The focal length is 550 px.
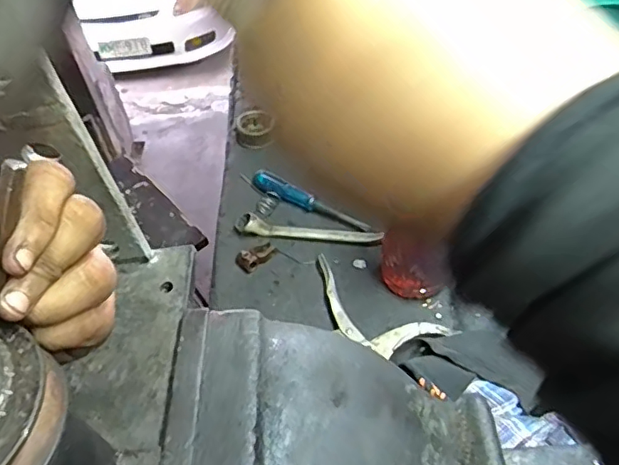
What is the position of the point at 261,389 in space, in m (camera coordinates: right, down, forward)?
(-0.026, 0.085, 0.297)

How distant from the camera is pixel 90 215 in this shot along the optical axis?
0.215 meters

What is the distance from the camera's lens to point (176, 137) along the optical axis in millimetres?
2237

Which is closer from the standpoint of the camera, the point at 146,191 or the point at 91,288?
the point at 91,288

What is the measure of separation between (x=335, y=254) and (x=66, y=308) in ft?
1.649

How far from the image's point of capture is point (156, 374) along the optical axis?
12.13 inches

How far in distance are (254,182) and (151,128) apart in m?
1.668

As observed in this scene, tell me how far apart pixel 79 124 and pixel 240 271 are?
0.433m

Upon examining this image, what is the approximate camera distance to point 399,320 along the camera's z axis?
2.044ft

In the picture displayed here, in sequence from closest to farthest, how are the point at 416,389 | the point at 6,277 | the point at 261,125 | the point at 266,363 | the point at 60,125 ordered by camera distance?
the point at 6,277 < the point at 60,125 < the point at 266,363 < the point at 416,389 < the point at 261,125

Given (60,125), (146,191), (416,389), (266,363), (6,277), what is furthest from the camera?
(146,191)

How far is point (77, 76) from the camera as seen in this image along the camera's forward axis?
1.830 metres

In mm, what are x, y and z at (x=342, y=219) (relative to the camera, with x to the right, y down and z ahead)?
(44, -18, 736)

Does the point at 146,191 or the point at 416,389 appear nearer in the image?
the point at 416,389

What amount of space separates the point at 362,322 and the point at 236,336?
0.331 m

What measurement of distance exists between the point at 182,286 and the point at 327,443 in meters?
0.133

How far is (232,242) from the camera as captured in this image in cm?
73.4

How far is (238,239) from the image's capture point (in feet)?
2.424

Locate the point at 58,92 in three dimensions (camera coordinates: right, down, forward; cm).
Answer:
(-12.0, -6.7, 26.2)

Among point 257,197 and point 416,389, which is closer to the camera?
point 416,389

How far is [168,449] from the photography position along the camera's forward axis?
26.9cm

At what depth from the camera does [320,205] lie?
2.463 feet

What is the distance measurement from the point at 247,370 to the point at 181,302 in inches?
2.70
